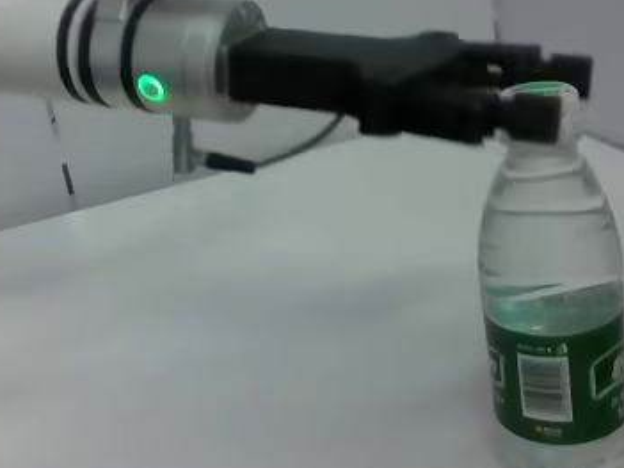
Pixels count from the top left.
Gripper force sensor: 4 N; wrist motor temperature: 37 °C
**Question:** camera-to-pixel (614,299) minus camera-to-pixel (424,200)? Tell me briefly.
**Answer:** Estimated -36.5 cm.

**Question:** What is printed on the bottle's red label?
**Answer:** The bottle's label is not red but green, and it has a white barcode panel printed on it.

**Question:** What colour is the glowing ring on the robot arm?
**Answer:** Bright green

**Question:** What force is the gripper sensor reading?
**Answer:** The gripper force sensor reads 4 N.

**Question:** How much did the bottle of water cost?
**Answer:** The photo can't tell us what the bottle cost.

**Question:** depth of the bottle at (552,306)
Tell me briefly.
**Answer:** Maybe 44.6 cm.

